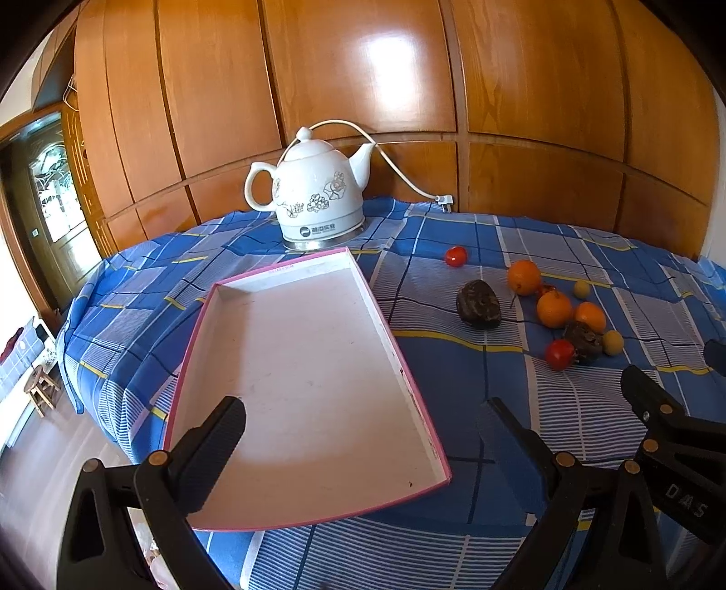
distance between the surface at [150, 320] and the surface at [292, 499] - 0.331 metres.
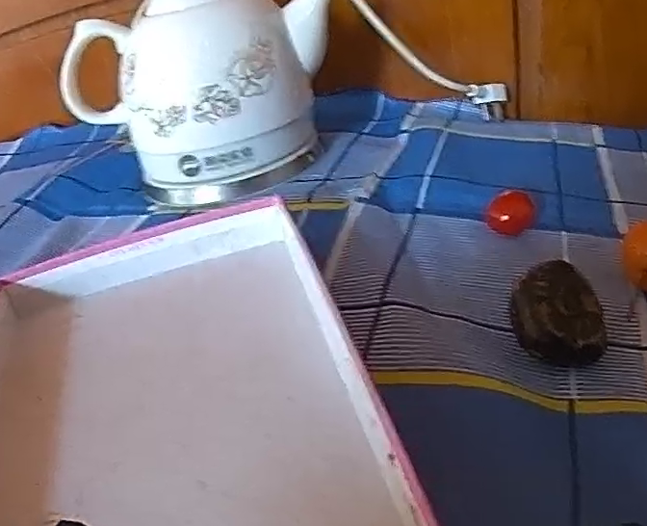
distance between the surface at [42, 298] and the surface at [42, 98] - 0.469 metres.
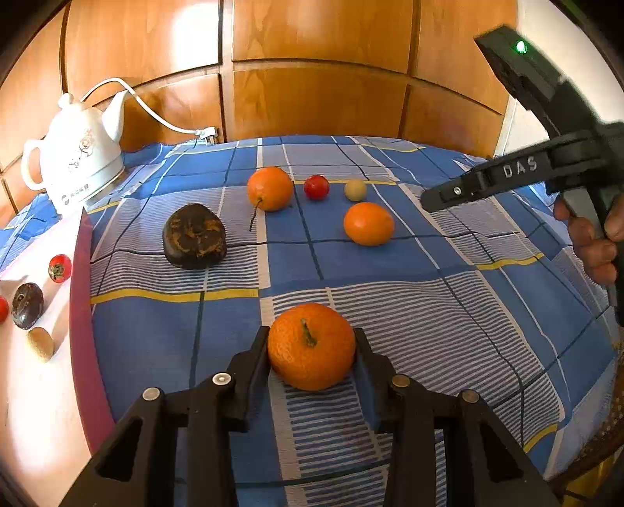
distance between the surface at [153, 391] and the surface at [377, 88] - 0.567 metres.
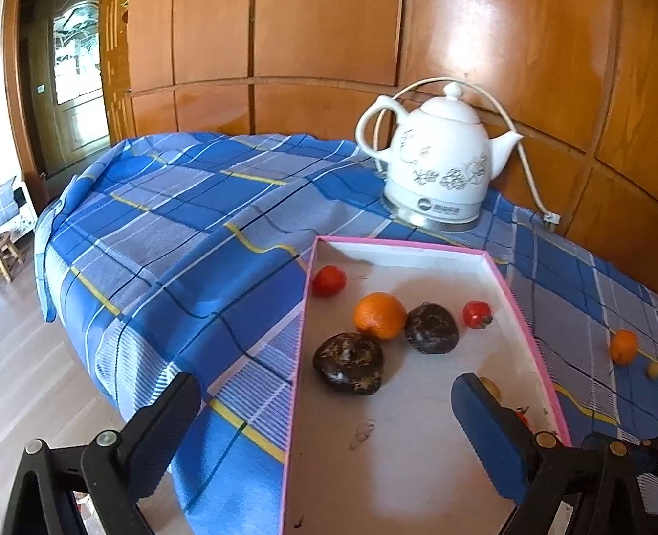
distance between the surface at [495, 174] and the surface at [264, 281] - 0.343 metres.
